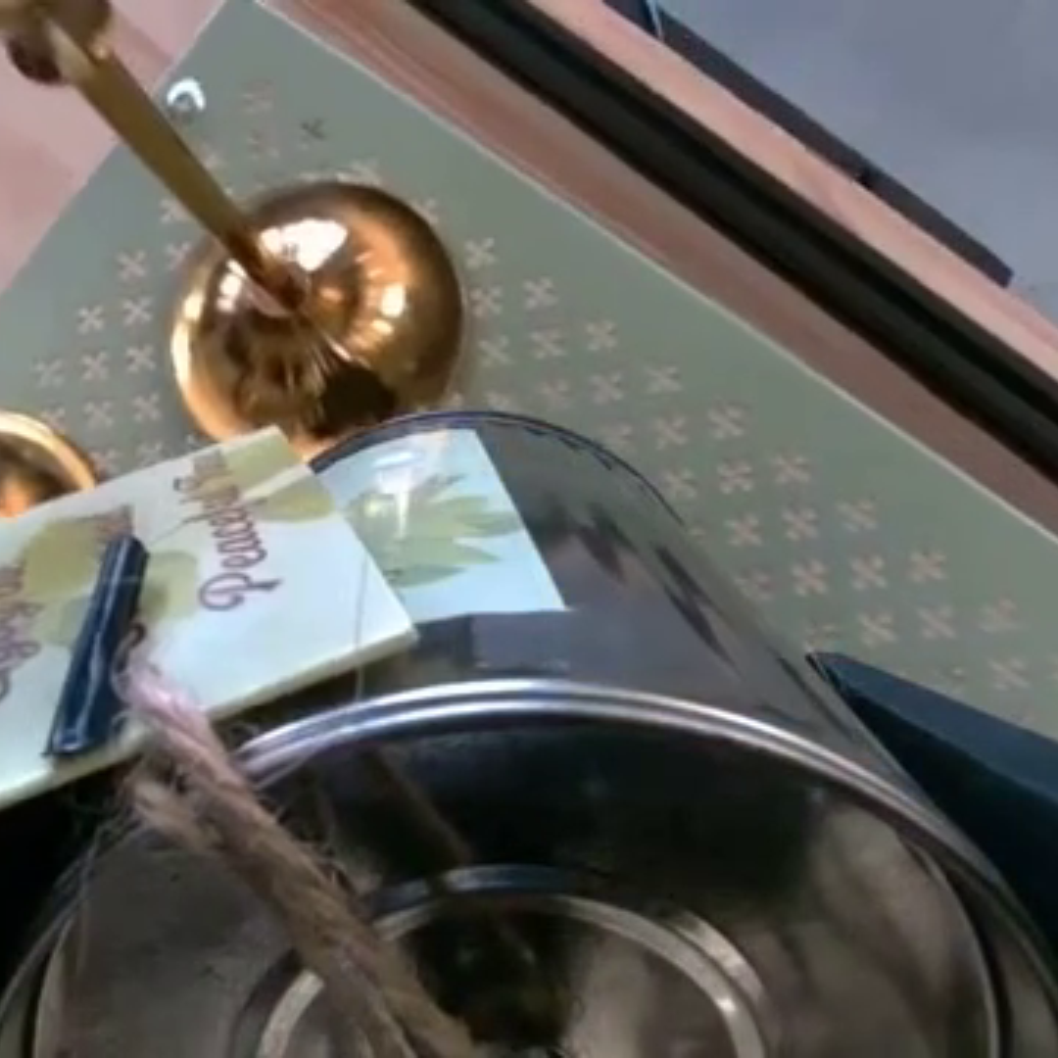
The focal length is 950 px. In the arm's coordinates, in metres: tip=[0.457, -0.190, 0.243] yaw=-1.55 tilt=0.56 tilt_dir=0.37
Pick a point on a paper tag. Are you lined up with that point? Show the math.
Paper tag: pixel (274, 612)
Going straight down, the gripper lands at: (492, 689)
Offset right in the image: about -0.012 m
Offset up in the image: about 0.006 m
Image right, in the arm's axes = (cos(yaw), sin(yaw)) = (cos(-1.55), sin(-1.55)) = (0.021, -1.000)
Image up, in the arm's axes = (-sin(yaw), cos(yaw)) = (1.000, 0.021)
Move = offset right * image right + offset up * image up = -0.012 * (0.021, -1.000) + 0.006 * (1.000, 0.021) = (0.006, 0.012) m
New position = tip + move = (0.457, -0.190) + (0.006, 0.012) = (0.463, -0.178) m
Distance to move = sqrt(0.006^2 + 0.012^2) = 0.013 m
Lined up (within 0.02 m)? 0.013 < 0.02, so yes
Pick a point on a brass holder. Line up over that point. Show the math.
Brass holder: pixel (318, 307)
Going straight down, the gripper lands at: (492, 689)
Offset right in the image: about -0.042 m
Offset up in the image: about 0.077 m
Image right, in the arm's axes = (cos(yaw), sin(yaw)) = (cos(-1.55), sin(-1.55)) = (0.021, -1.000)
Image up, in the arm's axes = (-sin(yaw), cos(yaw)) = (1.000, 0.021)
Move = offset right * image right + offset up * image up = -0.042 * (0.021, -1.000) + 0.077 * (1.000, 0.021) = (0.076, 0.044) m
New position = tip + move = (0.457, -0.190) + (0.076, 0.044) = (0.533, -0.146) m
Distance to move = sqrt(0.076^2 + 0.044^2) = 0.088 m
Lined up to begin with (within 0.02 m)? 0.088 >= 0.02, so no
